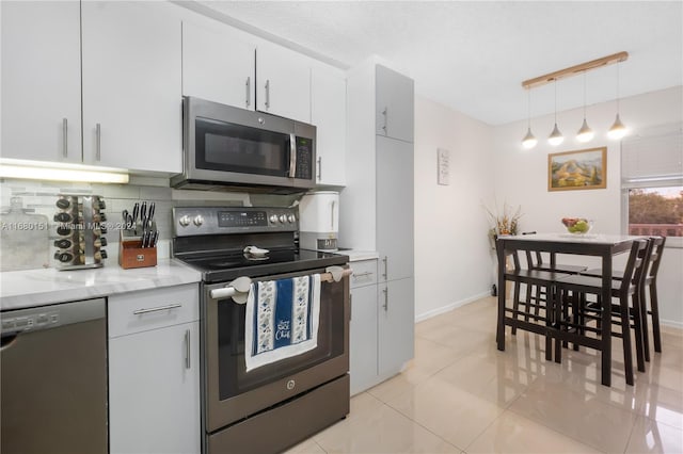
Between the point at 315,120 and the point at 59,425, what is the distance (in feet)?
6.44

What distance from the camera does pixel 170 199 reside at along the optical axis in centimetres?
190

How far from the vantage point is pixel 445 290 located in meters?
3.83

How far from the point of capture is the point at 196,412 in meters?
1.37

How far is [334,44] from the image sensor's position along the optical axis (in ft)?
7.53

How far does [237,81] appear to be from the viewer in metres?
1.81

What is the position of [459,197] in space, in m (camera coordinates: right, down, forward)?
(1.52, -0.38, 4.01)

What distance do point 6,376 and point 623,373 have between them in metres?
3.44

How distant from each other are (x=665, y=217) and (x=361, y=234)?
3.48 metres

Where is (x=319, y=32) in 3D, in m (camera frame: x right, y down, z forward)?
(-0.15, -1.34, 2.14)

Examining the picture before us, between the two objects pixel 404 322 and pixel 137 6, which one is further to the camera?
pixel 404 322

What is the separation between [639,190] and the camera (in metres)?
3.46

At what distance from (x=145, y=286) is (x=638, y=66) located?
407 centimetres

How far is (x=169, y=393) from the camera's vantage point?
1303 mm

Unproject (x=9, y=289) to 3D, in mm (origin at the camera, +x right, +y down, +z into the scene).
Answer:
(-1147, 215, 1074)

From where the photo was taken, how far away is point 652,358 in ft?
8.36

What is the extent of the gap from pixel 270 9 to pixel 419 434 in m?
2.61

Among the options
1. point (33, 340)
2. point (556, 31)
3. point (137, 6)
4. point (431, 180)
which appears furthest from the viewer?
point (431, 180)

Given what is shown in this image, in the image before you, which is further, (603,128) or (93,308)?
(603,128)

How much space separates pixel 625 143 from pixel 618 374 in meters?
2.64

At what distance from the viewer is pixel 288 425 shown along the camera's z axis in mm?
1569

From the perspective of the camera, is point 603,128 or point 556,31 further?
point 603,128

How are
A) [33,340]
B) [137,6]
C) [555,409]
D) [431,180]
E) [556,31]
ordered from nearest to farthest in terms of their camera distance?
[33,340]
[137,6]
[555,409]
[556,31]
[431,180]
